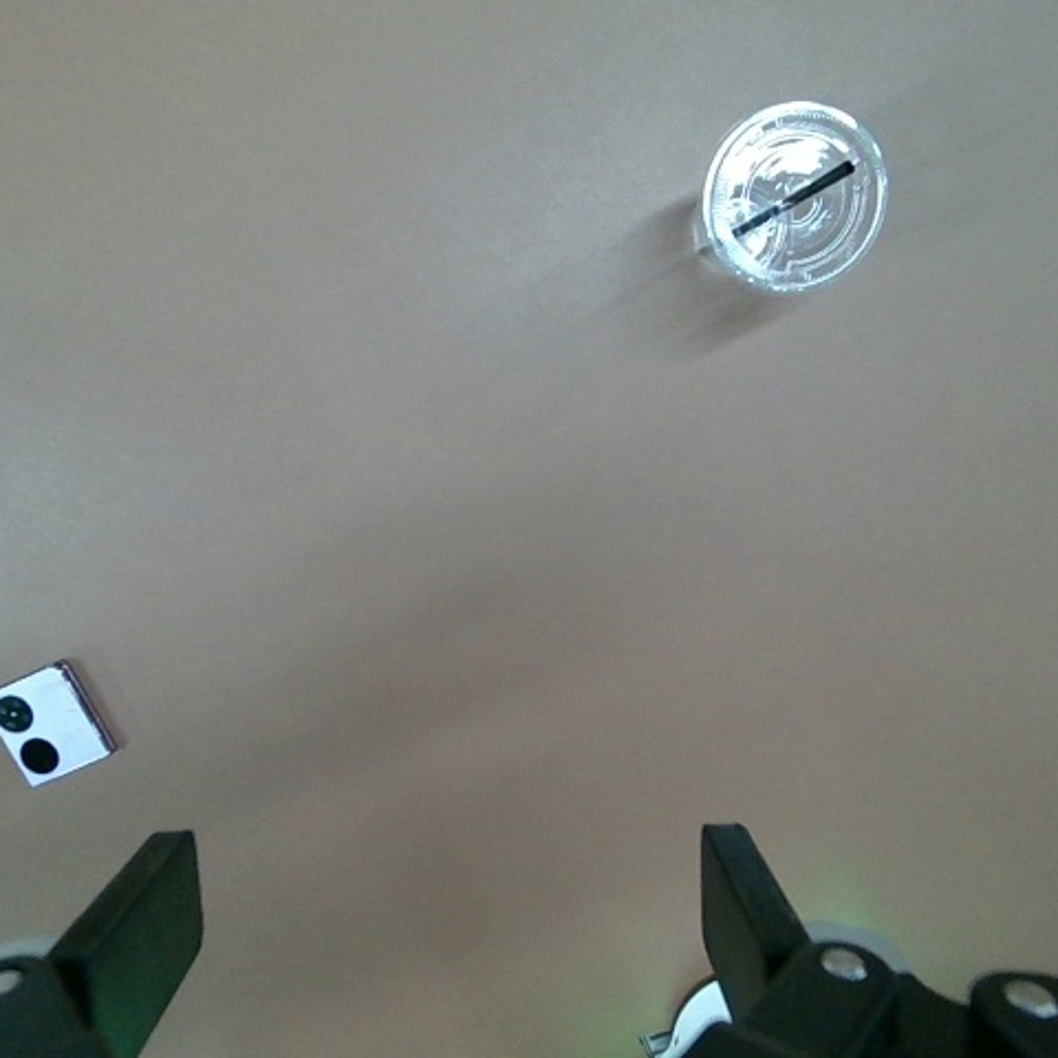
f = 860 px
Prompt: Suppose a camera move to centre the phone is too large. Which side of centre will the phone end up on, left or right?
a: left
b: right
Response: b: right

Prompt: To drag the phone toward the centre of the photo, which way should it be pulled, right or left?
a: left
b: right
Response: b: right

